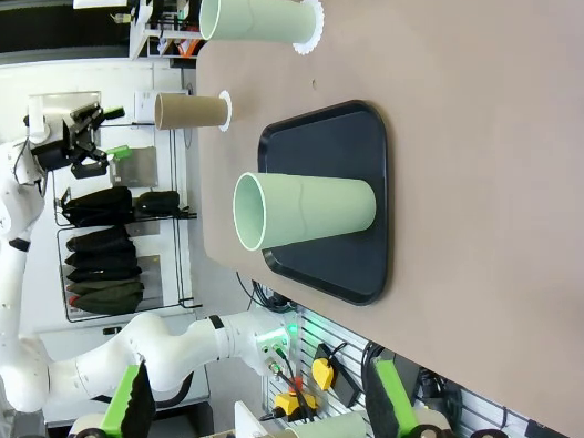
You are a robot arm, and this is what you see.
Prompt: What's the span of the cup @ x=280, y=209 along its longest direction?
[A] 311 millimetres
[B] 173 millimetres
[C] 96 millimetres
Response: B

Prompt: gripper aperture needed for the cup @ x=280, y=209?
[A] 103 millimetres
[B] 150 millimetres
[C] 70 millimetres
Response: C

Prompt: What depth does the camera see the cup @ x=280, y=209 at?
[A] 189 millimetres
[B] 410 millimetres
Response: B

